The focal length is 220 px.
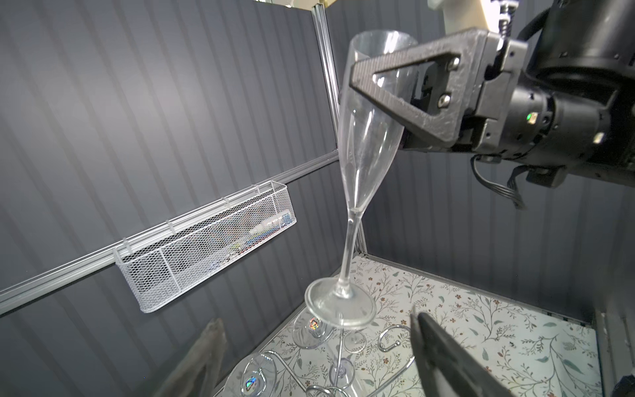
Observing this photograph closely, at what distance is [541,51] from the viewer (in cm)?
18.0

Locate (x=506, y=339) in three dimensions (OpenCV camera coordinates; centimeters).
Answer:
(48.1, 33.5, 56.4)

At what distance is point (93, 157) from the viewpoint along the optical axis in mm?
445

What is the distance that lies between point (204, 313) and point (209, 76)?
0.60m

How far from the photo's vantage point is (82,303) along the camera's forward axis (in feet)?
1.49

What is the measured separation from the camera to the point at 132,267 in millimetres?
407

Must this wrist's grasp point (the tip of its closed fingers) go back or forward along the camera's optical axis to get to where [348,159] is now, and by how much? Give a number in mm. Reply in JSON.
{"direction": "forward", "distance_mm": 86}

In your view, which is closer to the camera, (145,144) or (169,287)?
(169,287)

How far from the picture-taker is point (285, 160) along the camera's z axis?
77.0 cm

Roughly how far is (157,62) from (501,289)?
1136 millimetres

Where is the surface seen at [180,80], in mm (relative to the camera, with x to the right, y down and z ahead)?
(-332, -268, 536)

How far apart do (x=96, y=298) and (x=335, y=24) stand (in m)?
0.99

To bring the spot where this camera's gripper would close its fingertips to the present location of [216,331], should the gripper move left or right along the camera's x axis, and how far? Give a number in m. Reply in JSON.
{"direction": "left", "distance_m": 0.040}

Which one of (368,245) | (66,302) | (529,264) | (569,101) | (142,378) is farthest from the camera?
(368,245)

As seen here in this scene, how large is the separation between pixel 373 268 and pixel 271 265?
42.4 cm

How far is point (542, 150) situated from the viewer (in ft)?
0.58

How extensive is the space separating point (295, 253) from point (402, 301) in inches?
15.71

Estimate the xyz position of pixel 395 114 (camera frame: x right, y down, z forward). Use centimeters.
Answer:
(5.0, -5.1, 14.4)

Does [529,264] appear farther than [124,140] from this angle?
Yes

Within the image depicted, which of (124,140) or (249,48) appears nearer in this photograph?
(124,140)

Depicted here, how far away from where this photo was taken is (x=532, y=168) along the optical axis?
0.646 ft

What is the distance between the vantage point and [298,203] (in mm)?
824

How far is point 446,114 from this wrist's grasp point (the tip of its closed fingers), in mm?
133

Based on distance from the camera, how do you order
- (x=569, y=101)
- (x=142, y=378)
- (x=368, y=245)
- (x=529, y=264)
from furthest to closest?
(x=368, y=245), (x=529, y=264), (x=142, y=378), (x=569, y=101)

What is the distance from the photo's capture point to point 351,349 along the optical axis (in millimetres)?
642

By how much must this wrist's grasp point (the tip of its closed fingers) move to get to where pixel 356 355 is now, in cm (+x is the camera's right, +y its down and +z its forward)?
(10.9, 36.0, 52.9)

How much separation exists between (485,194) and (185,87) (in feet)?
2.82
